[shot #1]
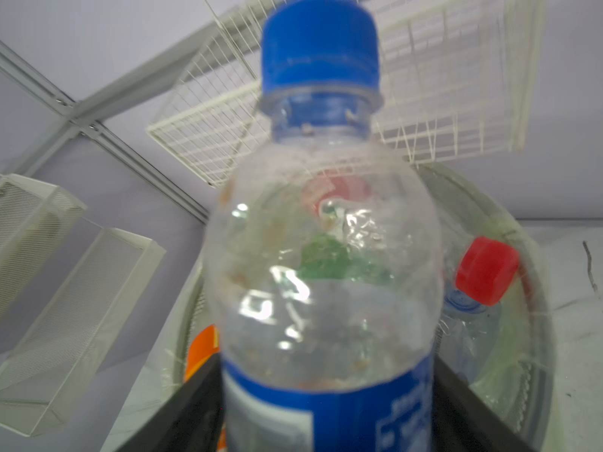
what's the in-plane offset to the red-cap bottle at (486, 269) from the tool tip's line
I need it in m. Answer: Jog 0.088 m right and 0.006 m up.
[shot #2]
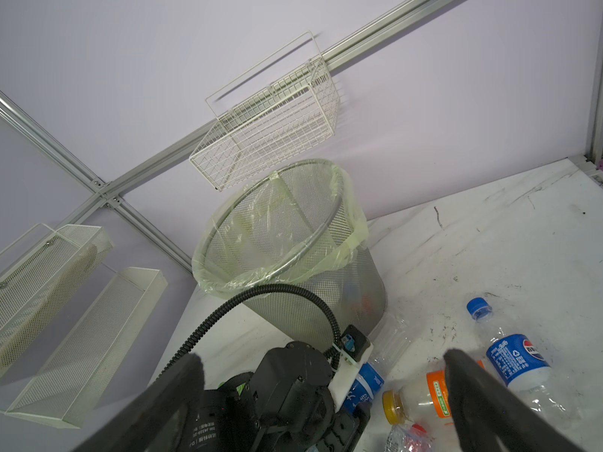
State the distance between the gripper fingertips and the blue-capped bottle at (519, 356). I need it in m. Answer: It's 0.354 m.
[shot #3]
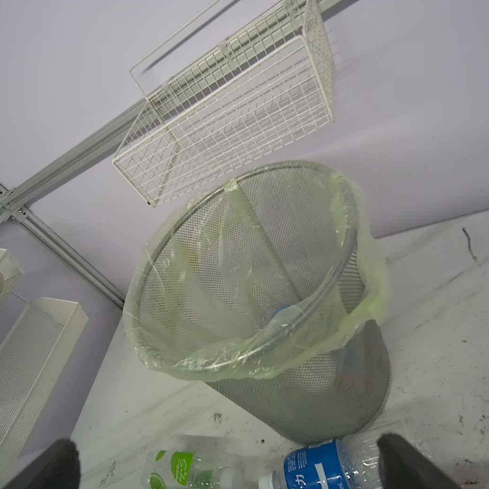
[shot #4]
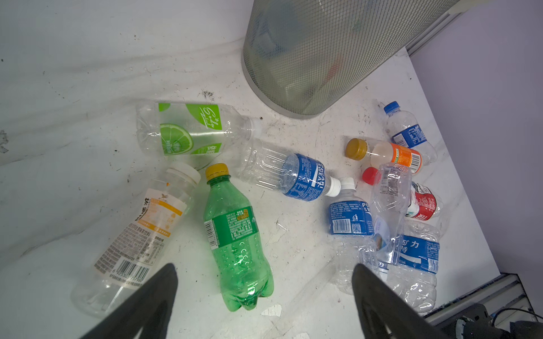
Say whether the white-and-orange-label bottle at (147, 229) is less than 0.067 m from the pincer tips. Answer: no
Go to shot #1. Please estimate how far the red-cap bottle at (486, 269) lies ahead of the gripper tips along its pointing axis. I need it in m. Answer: The red-cap bottle at (486, 269): 0.044 m.
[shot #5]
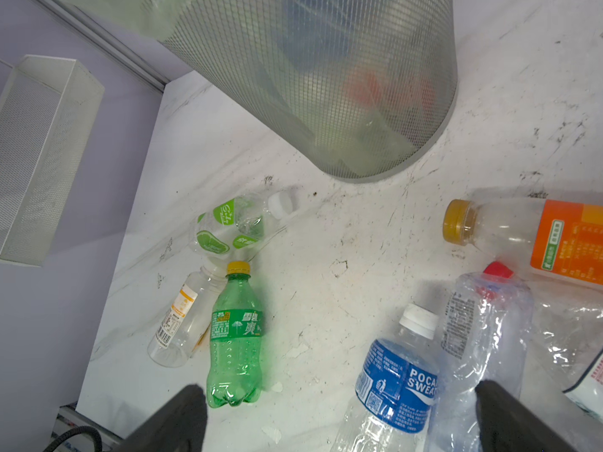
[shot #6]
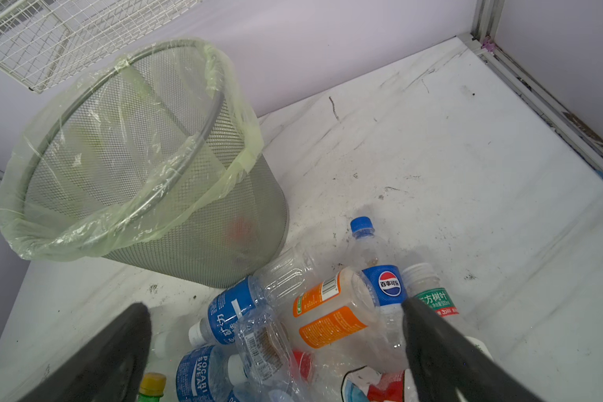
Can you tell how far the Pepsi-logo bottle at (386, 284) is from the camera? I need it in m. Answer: 0.314 m, roughly.
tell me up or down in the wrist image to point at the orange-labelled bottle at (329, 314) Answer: Down.
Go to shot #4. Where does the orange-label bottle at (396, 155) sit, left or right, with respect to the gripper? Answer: Should be right.
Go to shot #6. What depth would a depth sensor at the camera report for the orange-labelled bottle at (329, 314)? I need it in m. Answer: It's roughly 0.288 m from the lens.
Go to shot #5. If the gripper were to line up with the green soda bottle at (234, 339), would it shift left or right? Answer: Left, that's it.
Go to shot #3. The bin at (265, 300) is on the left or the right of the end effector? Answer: Right, I think.
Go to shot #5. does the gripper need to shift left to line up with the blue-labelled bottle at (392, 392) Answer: no
